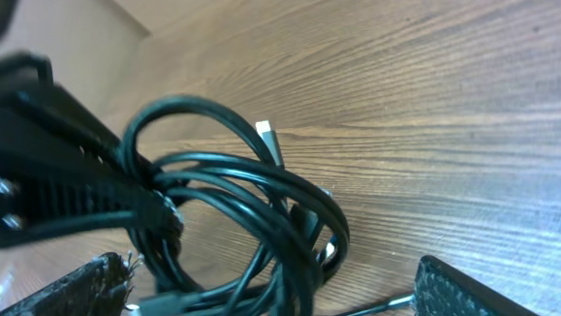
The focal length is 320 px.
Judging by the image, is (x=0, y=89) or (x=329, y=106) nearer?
(x=0, y=89)

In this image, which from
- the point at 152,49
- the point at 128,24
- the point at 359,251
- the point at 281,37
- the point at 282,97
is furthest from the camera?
the point at 128,24

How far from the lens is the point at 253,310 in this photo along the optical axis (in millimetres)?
154

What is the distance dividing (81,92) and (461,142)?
0.919 meters

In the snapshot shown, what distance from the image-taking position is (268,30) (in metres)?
0.495

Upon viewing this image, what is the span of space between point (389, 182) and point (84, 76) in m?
0.890

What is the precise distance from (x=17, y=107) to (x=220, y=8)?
61.6 cm

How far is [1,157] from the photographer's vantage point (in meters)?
0.114

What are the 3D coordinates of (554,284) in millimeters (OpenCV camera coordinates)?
(151, 70, 175)

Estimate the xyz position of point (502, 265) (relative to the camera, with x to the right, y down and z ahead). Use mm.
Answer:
(135, 65, 192)

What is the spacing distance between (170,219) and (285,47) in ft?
1.163

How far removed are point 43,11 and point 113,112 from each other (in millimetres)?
305

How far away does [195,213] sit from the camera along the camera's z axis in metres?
0.395

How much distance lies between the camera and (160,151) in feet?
1.736

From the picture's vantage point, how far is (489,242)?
7.90 inches

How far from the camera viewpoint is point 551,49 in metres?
0.230

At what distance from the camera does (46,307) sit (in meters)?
0.062

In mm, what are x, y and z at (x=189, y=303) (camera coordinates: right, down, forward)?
(-46, 74, 159)

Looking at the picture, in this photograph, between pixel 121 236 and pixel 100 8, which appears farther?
pixel 100 8

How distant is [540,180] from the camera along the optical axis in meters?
0.199

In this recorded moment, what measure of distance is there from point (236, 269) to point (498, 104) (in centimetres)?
26.8

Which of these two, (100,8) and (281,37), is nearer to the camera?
(281,37)

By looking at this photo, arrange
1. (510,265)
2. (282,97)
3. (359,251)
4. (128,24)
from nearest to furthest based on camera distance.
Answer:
(510,265)
(359,251)
(282,97)
(128,24)
